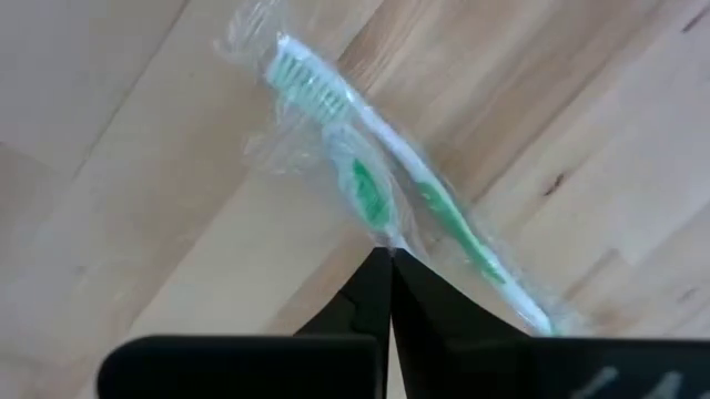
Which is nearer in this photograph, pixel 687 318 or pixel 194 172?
pixel 194 172

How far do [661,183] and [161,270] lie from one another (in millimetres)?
216

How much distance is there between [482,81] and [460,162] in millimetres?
30

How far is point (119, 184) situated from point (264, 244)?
53 mm

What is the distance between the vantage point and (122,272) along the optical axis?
0.435ft

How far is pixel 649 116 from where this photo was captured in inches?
5.76

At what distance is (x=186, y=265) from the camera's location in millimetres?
136

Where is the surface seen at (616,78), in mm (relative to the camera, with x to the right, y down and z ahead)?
(101, -47, 137)

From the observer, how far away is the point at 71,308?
0.443ft

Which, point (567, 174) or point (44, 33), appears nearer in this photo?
point (44, 33)

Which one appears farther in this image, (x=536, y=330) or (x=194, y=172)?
(x=536, y=330)

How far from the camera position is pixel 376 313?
66 millimetres

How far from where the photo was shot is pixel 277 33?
11.1cm

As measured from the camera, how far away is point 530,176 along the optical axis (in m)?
0.148

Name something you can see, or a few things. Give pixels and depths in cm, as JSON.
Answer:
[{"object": "wrapped green toothbrush", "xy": [384, 194], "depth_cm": 13.9}]

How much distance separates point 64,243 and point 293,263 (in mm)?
80

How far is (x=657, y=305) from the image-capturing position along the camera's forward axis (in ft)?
0.635

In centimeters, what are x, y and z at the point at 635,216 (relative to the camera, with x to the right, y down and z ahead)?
(13.0, 0.7, 16.6)
